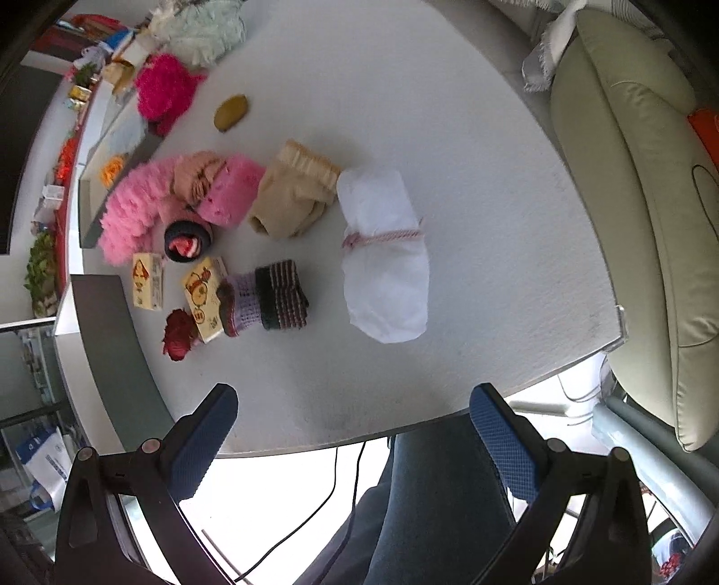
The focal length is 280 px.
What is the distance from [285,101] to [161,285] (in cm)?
28.3

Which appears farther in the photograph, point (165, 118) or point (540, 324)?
point (165, 118)

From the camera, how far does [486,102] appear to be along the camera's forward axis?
0.634ft

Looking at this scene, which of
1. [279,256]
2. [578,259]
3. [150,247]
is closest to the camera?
[578,259]

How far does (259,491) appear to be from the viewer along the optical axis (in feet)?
3.313

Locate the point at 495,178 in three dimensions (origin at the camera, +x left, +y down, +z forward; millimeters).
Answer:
(-124, -113, 199)

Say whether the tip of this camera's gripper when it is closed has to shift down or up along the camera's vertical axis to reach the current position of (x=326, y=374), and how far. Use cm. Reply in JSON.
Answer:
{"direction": "down", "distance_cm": 2.6}

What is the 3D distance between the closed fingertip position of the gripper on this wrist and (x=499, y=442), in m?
0.072

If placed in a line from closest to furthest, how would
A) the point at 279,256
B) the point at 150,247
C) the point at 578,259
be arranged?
the point at 578,259 → the point at 279,256 → the point at 150,247

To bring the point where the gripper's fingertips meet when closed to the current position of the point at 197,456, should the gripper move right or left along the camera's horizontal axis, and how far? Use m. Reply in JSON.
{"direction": "left", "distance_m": 0.052}

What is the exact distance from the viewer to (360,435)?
239 mm

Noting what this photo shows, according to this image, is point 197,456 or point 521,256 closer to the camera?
point 197,456

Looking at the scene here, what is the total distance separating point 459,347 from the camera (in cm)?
21.4

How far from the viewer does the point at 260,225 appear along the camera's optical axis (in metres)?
0.233

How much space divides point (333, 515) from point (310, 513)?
0.108 m

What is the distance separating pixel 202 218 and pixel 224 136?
131 millimetres

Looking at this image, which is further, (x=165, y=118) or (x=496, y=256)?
(x=165, y=118)

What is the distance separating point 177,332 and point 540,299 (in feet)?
1.159

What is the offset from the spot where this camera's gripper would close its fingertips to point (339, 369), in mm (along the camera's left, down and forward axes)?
(14, 20, 122)

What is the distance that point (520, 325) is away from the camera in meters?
0.196

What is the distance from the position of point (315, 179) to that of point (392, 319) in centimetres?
12.2

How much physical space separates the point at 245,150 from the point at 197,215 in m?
0.097

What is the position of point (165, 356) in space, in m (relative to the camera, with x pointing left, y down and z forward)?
(0.258, 0.066, 0.314)

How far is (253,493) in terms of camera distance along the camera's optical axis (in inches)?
40.20

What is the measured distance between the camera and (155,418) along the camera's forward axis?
0.981 ft

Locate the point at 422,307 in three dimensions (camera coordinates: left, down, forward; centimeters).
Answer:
(-4.4, -0.1, 17.3)

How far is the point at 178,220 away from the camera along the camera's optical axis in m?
0.227
